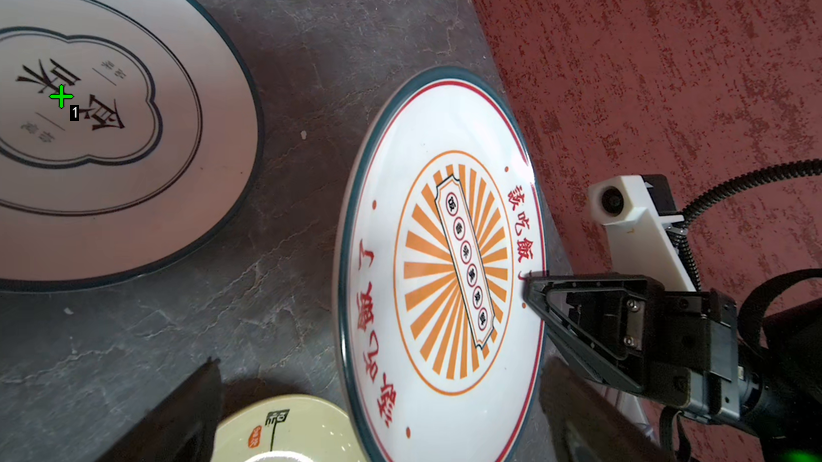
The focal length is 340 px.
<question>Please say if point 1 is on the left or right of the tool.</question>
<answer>Left, judging by the image.</answer>
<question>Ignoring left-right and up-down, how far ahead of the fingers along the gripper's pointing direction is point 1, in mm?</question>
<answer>113 millimetres more.</answer>
